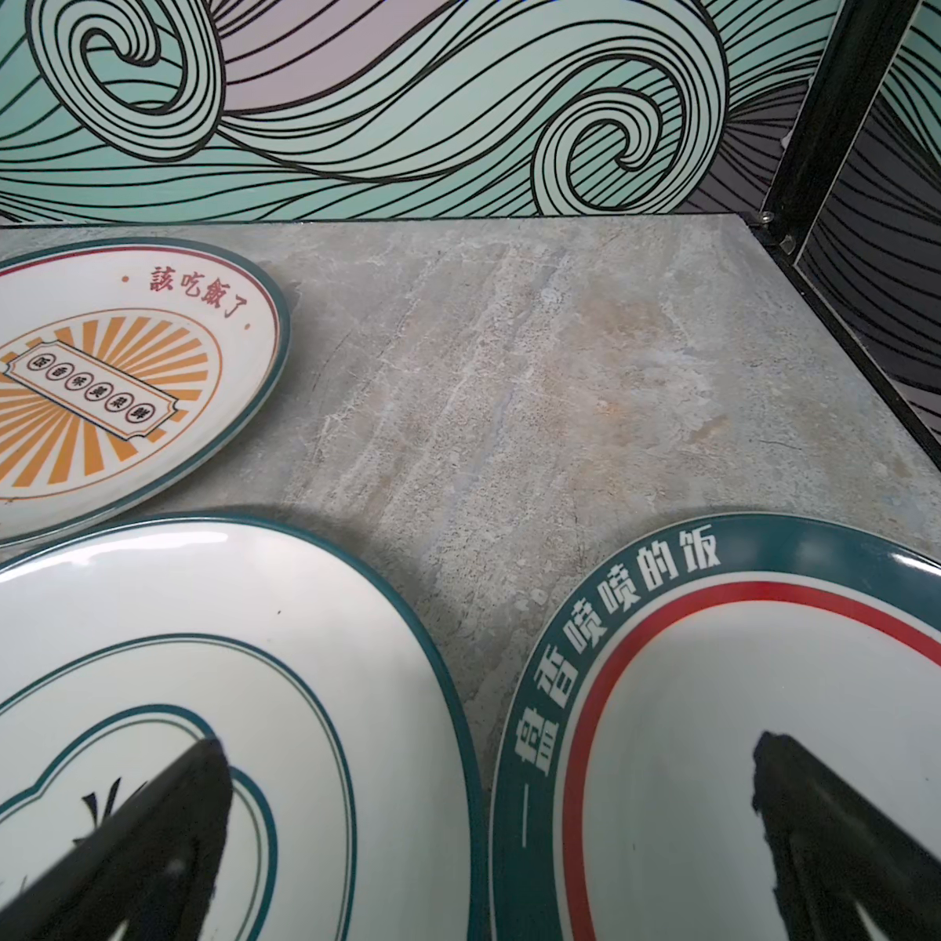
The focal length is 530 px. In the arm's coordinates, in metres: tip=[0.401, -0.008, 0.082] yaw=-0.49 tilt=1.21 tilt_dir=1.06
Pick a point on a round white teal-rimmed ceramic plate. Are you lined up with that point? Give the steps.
Round white teal-rimmed ceramic plate: at (47, 386)
Spot straight below the gripper: (470, 848)
Offset right in the image ≈ -0.212 m
Offset up in the image ≈ 0.172 m
Image right, in the arm's axes = (cos(yaw), sin(yaw)) = (cos(-0.49), sin(-0.49)) = (0.882, -0.471)
Image up, in the arm's axes = (-sin(yaw), cos(yaw)) = (0.471, 0.882)
Move = offset right × image right + offset up × image up = -0.212 × (0.882, -0.471) + 0.172 × (0.471, 0.882) = (-0.106, 0.252) m
New position = tip + move = (0.401, -0.008) + (-0.106, 0.252) = (0.295, 0.244) m
Distance to move = √((-0.106)² + 0.252²) = 0.273 m
Lined up (within 0.02 m)? 0.273 ≥ 0.02, so no
